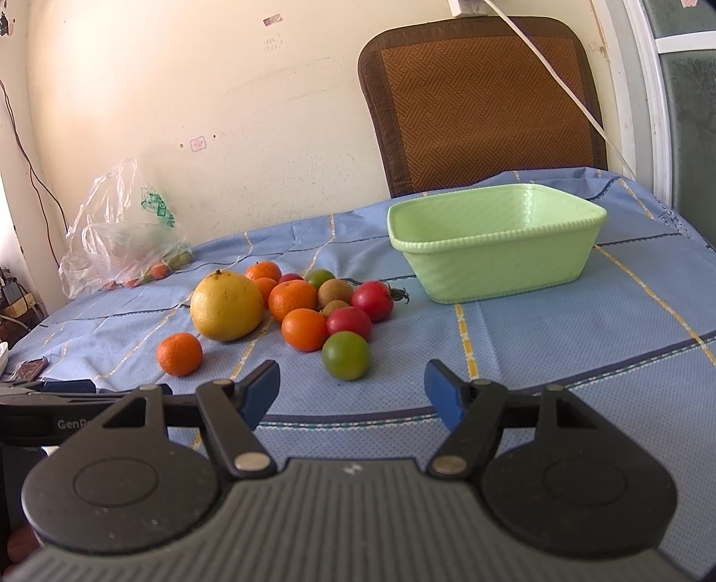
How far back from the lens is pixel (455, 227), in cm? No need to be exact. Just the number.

35

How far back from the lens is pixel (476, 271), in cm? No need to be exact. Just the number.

21

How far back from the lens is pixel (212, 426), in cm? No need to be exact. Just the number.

7

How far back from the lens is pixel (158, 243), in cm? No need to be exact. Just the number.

55

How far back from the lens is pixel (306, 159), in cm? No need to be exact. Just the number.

53

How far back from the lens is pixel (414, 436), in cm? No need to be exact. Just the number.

15

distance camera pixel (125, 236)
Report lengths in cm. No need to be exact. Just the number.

50

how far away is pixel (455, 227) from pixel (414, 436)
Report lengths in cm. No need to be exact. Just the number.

26

